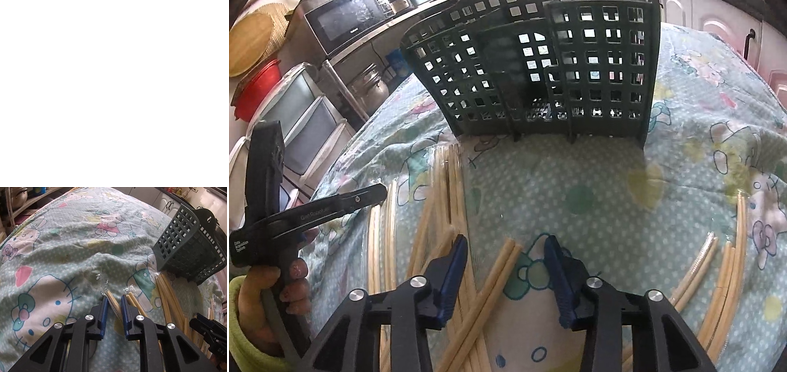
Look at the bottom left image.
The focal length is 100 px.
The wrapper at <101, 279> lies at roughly 5.1 inches from the camera.
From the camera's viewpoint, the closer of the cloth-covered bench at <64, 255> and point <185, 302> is the cloth-covered bench at <64, 255>.
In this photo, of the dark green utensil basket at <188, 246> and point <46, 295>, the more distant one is the dark green utensil basket at <188, 246>.
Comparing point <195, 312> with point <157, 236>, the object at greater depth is point <157, 236>.
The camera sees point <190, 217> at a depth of 4.0 inches.
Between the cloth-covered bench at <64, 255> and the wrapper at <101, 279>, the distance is 2.5 inches.
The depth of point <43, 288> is 3.8 inches.
